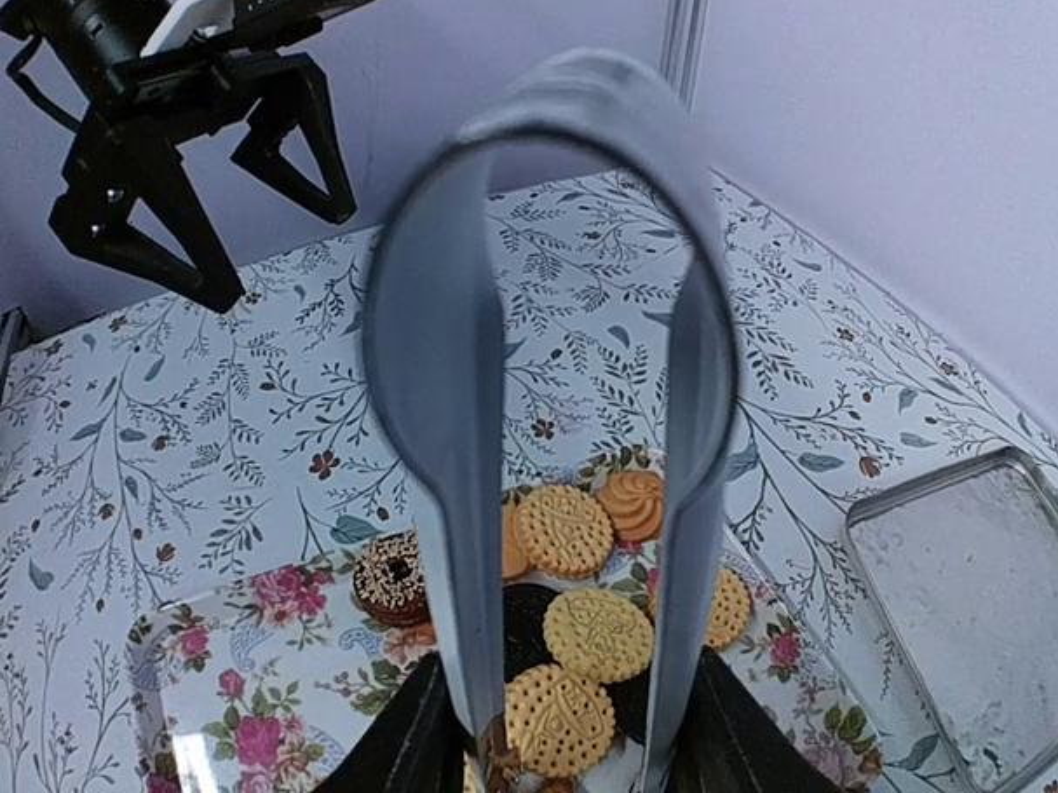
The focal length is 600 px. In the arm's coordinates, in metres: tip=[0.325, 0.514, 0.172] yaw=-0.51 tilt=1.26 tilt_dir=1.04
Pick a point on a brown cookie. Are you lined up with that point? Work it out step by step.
Brown cookie: at (630, 495)
Where the gripper would land, going straight down: (548, 780)
Error right in the picture ≈ 0.040 m
Error up in the picture ≈ 0.137 m
Picture right, in the arm's axes = (cos(yaw), sin(yaw)) = (cos(-0.51), sin(-0.51)) = (0.873, -0.488)
Picture up, in the arm's axes = (-sin(yaw), cos(yaw)) = (0.488, 0.873)
Move = error right * picture right + error up * picture up = 0.040 * (0.873, -0.488) + 0.137 * (0.488, 0.873) = (0.102, 0.100) m
Goal = tip + move = (0.325, 0.514) + (0.102, 0.100) = (0.427, 0.614) m
Distance to move = sqrt(0.102^2 + 0.100^2) = 0.143 m
Lined up (within 0.02 m)? 0.143 >= 0.02, so no
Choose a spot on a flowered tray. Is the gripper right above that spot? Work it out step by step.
Flowered tray: at (262, 675)
Where the gripper would land, going straight down: (548, 780)
Error right in the picture ≈ -0.129 m
Error up in the picture ≈ 0.038 m
Picture right, in the arm's axes = (cos(yaw), sin(yaw)) = (cos(-0.51), sin(-0.51)) = (0.873, -0.488)
Picture up, in the arm's axes = (-sin(yaw), cos(yaw)) = (0.488, 0.873)
Move = error right * picture right + error up * picture up = -0.129 * (0.873, -0.488) + 0.038 * (0.488, 0.873) = (-0.094, 0.096) m
Goal = tip + move = (0.325, 0.514) + (-0.094, 0.096) = (0.231, 0.610) m
Distance to move = sqrt((-0.094)^2 + 0.096^2) = 0.134 m
Lined up (within 0.02 m)? 0.134 >= 0.02, so no
